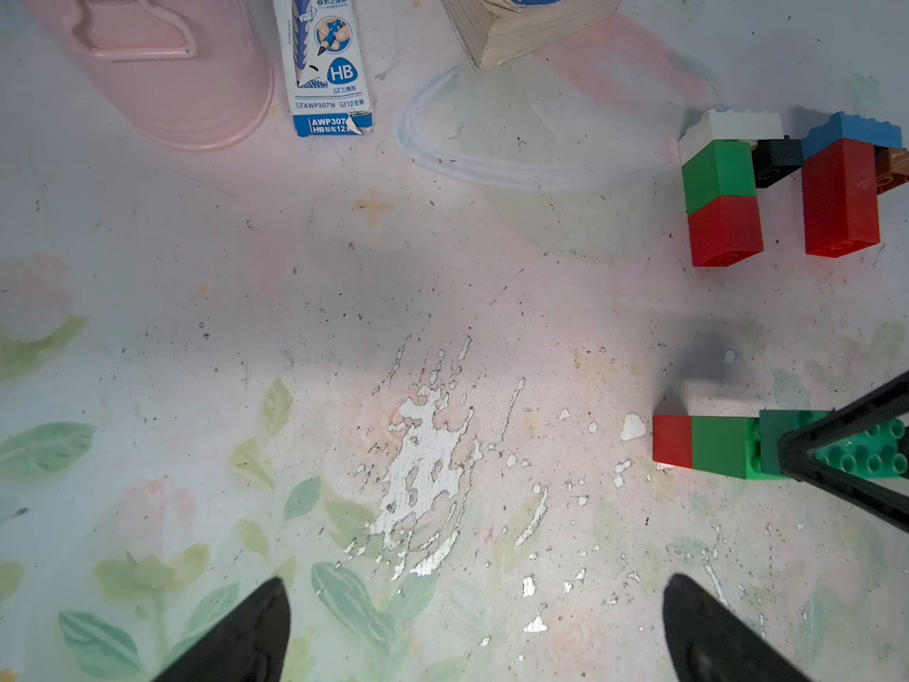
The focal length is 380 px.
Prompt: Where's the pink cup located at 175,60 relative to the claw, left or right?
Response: left

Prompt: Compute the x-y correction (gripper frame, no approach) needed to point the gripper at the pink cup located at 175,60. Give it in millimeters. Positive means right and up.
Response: -137, 126

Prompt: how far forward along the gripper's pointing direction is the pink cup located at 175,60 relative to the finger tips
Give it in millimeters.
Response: 154

